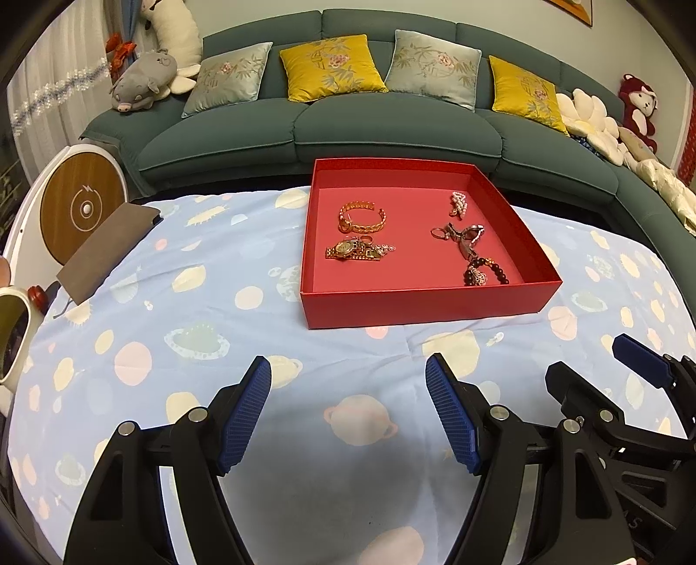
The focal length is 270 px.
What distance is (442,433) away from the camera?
6.69 inches

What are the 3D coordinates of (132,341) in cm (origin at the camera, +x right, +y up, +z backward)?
(-22.9, -5.2, -21.2)

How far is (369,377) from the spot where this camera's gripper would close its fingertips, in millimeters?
79

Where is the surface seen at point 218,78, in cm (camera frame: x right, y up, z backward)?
(-60.6, 98.5, -83.8)

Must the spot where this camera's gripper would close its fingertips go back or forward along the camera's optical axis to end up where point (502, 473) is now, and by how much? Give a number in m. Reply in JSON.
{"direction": "back", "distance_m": 0.084}

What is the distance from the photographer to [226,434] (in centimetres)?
6.3

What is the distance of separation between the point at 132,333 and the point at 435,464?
312 millimetres

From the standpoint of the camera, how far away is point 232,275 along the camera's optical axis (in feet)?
0.885

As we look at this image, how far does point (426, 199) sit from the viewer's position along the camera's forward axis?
14.11 inches

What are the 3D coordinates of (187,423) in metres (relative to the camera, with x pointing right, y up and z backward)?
(-0.047, -0.038, -0.061)

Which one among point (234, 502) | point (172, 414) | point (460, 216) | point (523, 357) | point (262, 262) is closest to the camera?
point (234, 502)

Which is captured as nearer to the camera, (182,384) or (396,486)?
(396,486)

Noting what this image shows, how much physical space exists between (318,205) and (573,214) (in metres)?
1.309

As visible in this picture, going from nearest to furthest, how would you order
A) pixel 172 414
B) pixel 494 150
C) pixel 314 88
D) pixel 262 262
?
pixel 172 414, pixel 262 262, pixel 494 150, pixel 314 88

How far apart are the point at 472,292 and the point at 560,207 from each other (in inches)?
47.86

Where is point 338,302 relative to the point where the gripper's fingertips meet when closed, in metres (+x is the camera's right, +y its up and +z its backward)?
(-0.008, 0.027, -0.069)

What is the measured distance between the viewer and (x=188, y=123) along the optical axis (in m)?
0.802

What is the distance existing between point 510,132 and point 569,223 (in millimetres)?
638

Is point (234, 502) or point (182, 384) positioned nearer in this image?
point (234, 502)

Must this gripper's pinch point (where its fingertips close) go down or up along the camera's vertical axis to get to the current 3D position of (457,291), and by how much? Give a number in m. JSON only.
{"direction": "up", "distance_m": 0.035}

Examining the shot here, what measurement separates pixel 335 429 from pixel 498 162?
960mm

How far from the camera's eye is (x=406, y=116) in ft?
2.413

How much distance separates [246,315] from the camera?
0.238 meters

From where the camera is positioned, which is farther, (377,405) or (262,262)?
(262,262)

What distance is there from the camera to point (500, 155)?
73.1cm

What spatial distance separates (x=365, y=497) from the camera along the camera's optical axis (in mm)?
143

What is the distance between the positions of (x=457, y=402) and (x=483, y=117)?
45.80 inches
